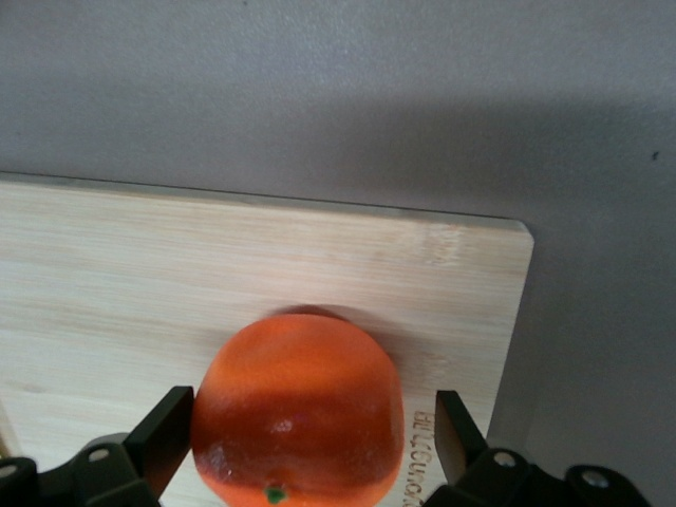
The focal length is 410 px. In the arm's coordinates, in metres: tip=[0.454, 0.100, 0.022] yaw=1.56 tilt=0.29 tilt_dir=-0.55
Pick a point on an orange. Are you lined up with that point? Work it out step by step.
Orange: pixel (297, 427)
Spot straight below the gripper: (328, 371)
Offset right in the image ≈ 0.004 m
Offset up in the image ≈ 0.026 m (measured in the arm's xy plane; from this camera angle, the point appears below the landing spot)
Image right, in the arm's axes = (cos(yaw), sin(yaw)) = (cos(1.56), sin(1.56)) = (0.011, 1.000)
Image up, in the arm's axes = (-sin(yaw), cos(yaw)) = (-1.000, 0.011)
Move = offset right * image right + offset up * image up = 0.004 * (0.011, 1.000) + 0.026 * (-1.000, 0.011) = (-0.026, 0.004) m
Goal = tip + move = (0.454, 0.100) + (-0.026, 0.004) = (0.428, 0.104) m
Length of the move = sqrt((-0.026)^2 + 0.004^2) = 0.026 m
Lined up (within 0.02 m)? 0.026 >= 0.02, so no
